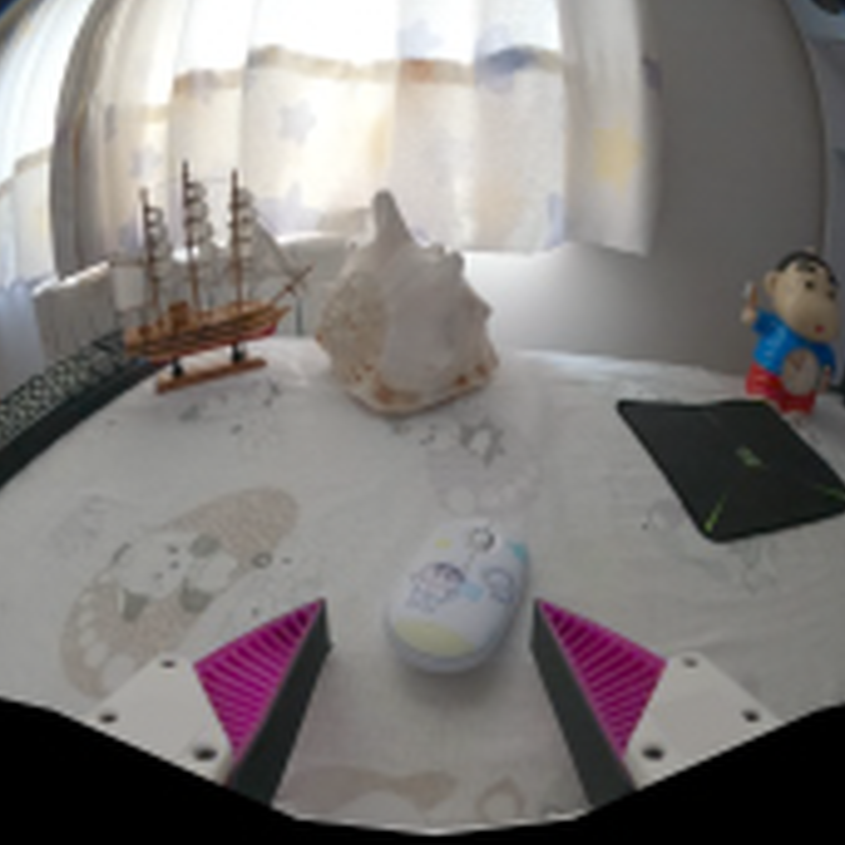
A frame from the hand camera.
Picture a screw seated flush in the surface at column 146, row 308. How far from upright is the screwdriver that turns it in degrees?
80°
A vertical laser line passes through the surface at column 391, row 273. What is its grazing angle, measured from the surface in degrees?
38°
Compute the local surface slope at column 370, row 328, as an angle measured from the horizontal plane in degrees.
75°
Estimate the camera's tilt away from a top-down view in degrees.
59°
